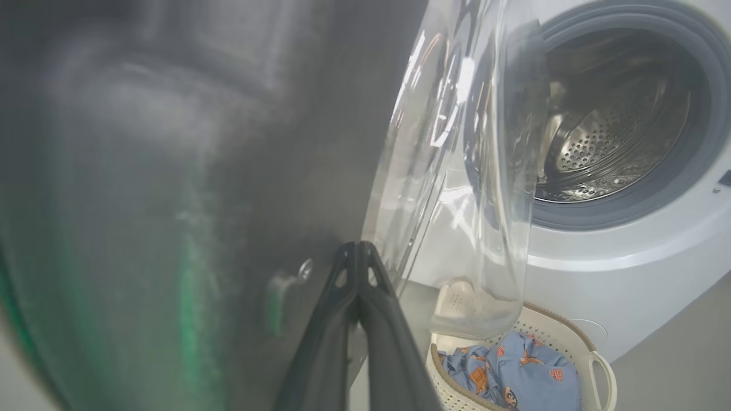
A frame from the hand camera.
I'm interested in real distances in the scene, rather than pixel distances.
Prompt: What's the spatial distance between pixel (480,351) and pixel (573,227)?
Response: 28.0 cm

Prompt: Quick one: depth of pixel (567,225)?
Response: 47.6 cm

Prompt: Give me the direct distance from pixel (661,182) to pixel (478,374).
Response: 41.9 cm

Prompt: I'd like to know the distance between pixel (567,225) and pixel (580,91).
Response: 34.4 cm

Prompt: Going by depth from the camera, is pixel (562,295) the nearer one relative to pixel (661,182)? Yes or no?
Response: no

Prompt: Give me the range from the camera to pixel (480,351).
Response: 52.1 cm

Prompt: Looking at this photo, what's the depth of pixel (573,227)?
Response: 47.5 cm

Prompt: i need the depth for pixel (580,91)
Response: 60.9 cm

